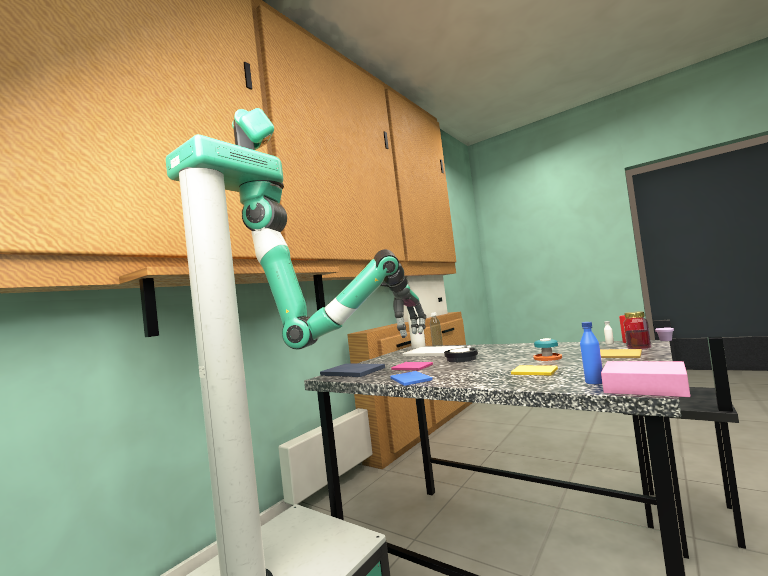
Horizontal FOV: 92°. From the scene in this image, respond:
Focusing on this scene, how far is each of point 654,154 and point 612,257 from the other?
1076mm

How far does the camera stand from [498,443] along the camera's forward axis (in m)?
2.580

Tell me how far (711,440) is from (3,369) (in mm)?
3481

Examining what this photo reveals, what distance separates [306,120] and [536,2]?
5.899 feet

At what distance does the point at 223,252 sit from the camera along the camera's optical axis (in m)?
1.077

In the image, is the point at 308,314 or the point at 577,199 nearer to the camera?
the point at 308,314

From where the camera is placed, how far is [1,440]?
1.239m

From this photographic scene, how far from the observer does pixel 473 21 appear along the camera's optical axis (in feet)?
8.609

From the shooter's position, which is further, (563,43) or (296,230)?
(563,43)

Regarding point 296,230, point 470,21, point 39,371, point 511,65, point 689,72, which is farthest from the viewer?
point 689,72

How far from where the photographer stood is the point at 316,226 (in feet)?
6.953

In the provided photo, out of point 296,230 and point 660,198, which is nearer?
point 296,230

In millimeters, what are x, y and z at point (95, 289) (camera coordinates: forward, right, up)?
(1421, -1099, -6)

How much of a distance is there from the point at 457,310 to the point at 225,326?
3.292 meters

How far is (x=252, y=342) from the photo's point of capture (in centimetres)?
202.9

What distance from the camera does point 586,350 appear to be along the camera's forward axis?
96.5 cm

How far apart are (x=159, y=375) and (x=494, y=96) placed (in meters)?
3.710

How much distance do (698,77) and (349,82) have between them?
340.0 cm

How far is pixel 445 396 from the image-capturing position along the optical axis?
1114 mm

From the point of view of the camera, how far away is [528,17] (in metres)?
2.649

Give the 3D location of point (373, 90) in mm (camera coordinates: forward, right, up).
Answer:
(2745, -77, 1454)

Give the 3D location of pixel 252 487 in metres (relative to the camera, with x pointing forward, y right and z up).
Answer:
(1.070, -0.377, -0.573)

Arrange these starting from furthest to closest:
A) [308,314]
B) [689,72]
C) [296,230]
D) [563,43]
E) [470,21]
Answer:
[689,72], [563,43], [470,21], [308,314], [296,230]
